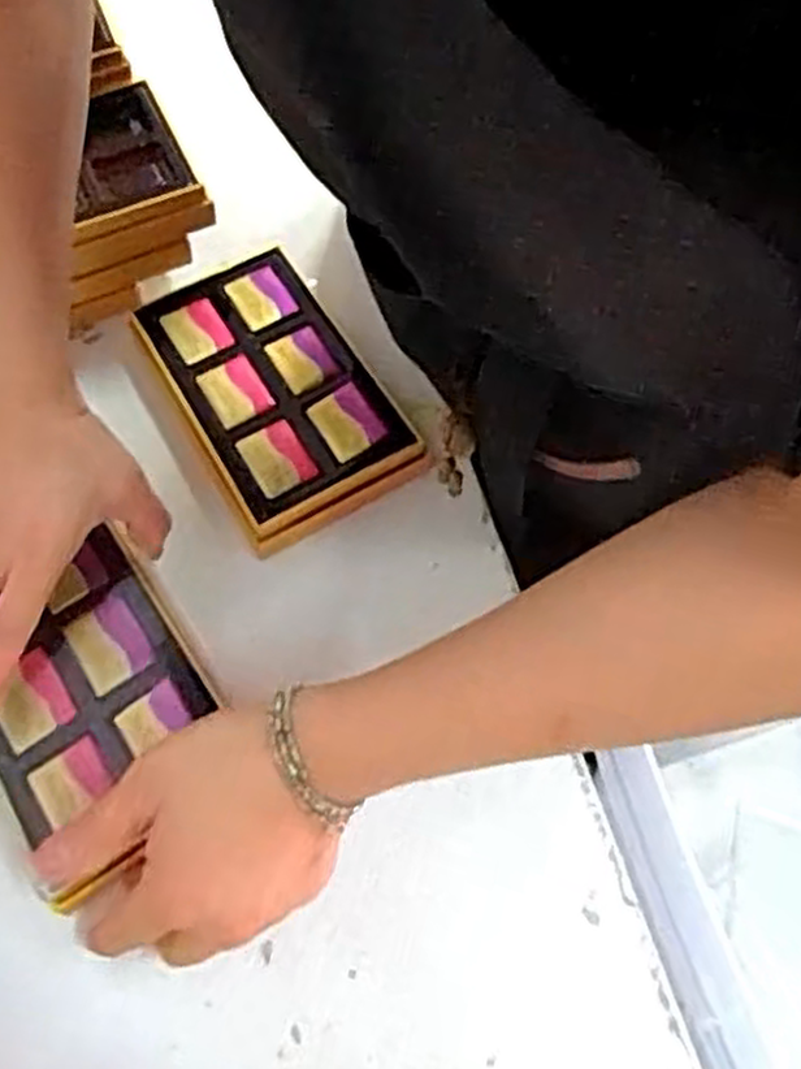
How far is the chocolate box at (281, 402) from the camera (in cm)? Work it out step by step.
Endpoints: (213, 272), (346, 514)
Real size: about 15.4 cm
Size in the image = sqrt((346 - 213)^2 + (514 - 272)^2) = 276 px
Focal length: about 980 px
Distance = focal length * real size / size in the image = 980 * 15.4 / 276 = 54.7 cm
